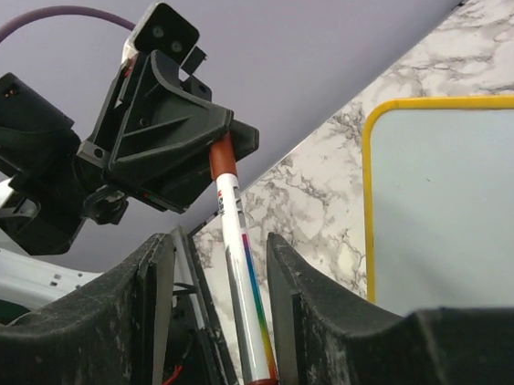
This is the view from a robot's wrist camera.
Q: Distance, please: fingertips to the blank whiteboard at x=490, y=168. [meters]
A: 0.135
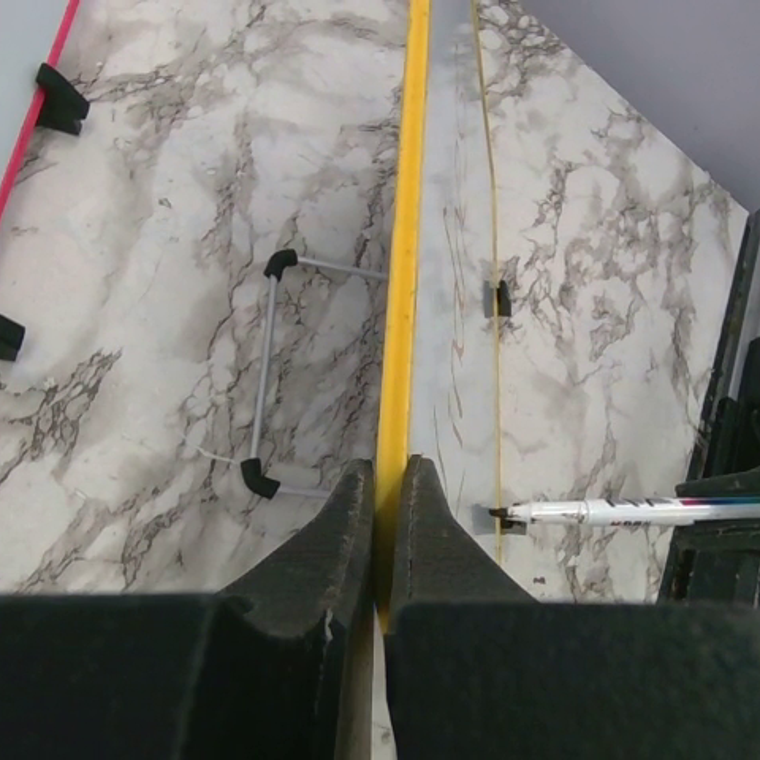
Q: Distance, please: fingertips to the marker. [meters]
A: 0.157
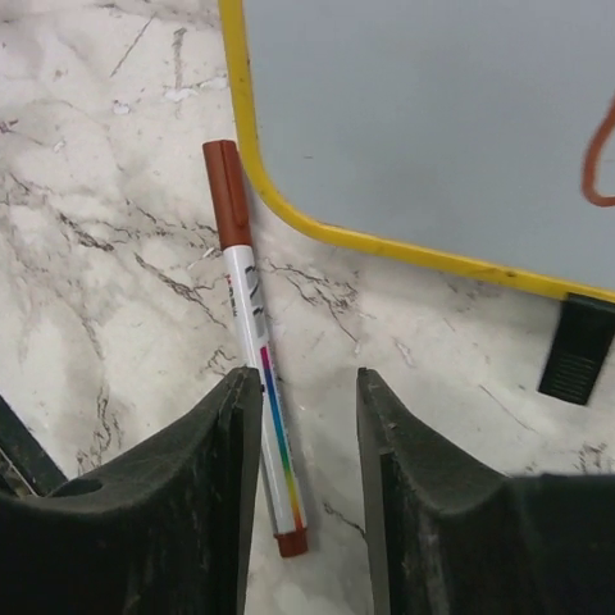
Q: Distance, please: fingertips to the marker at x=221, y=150. [meters]
A: 0.092
